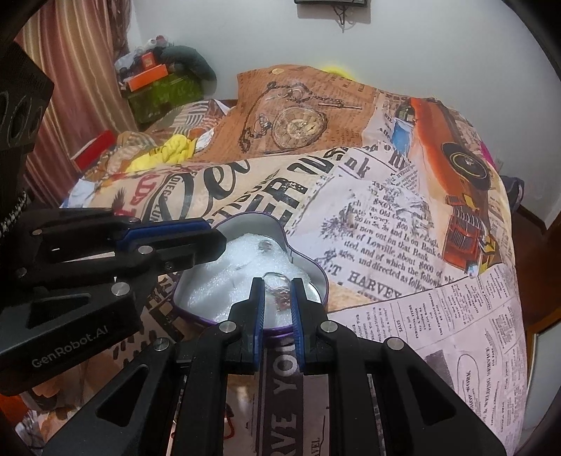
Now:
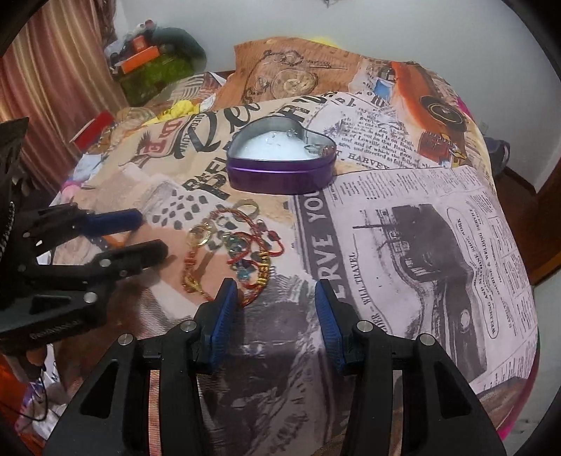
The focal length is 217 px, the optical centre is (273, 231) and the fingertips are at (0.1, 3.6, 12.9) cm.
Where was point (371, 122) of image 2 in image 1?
[388, 207]
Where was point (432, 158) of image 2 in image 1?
[458, 263]
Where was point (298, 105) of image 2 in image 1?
[293, 178]
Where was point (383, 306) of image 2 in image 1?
out of view
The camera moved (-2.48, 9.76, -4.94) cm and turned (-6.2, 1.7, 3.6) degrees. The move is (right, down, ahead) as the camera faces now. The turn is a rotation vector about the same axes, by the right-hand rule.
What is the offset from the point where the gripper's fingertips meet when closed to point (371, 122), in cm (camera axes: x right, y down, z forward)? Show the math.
In image 1: (388, 207)
Lens distortion: too large to triangulate
Depth ≈ 25.2 cm
Right of the camera ≈ 13.7 cm
Down from the camera ≈ -15.3 cm
From the fingertips = (right, down, depth) - fingertips = (13.7, -15.3, 25.2) - (0.1, 3.6, 12.9) = (13.6, -18.9, 12.3) cm
Between the fingers? no
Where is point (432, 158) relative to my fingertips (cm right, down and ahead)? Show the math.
In image 1: (458, 263)
Lens distortion: too large to triangulate
Depth ≈ 21.0 cm
Right of the camera ≈ 20.4 cm
Down from the camera ≈ -9.4 cm
From the fingertips = (right, down, depth) - fingertips = (20.4, -9.4, 21.0) - (0.1, 3.6, 12.9) = (20.3, -13.0, 8.1) cm
Between the fingers? no
